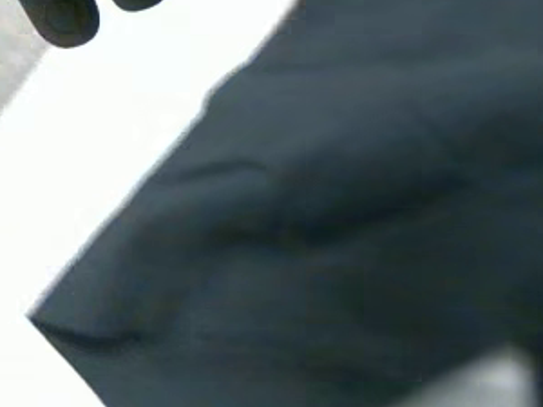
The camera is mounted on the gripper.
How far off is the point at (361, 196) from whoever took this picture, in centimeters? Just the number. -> 31.4
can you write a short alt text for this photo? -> a dark, slightly wrinkled piece of fabric lies on a bright white surface.
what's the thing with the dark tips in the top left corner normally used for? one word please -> gripping
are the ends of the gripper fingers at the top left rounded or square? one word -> rounded
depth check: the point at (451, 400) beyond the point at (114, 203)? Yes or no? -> No
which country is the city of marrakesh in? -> morocco
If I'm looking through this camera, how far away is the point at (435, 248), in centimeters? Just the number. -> 28.3
